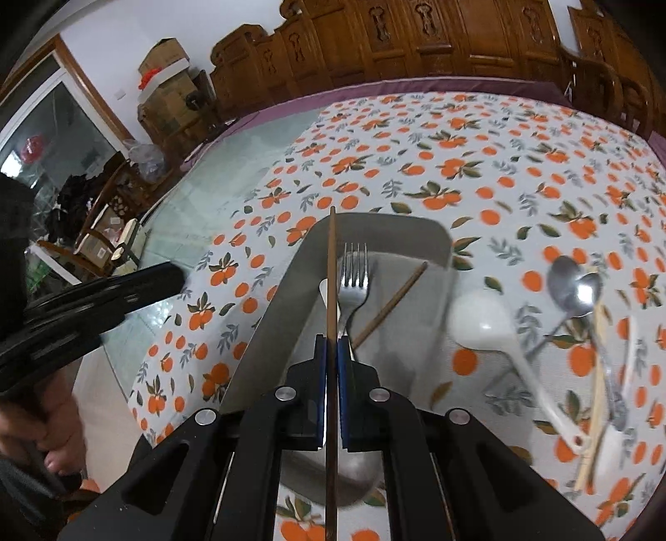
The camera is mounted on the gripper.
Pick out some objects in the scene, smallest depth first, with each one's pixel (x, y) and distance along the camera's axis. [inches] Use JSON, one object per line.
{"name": "white plastic spoon", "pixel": [478, 320], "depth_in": 6.7}
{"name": "gray plastic tray", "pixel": [402, 350], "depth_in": 7.5}
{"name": "silver metal fork", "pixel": [353, 288], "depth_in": 9.1}
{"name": "cardboard box", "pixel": [166, 108], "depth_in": 48.1}
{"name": "clear plastic bag", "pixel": [150, 160], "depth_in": 52.7}
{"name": "wooden chair", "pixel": [176, 146], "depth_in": 53.3}

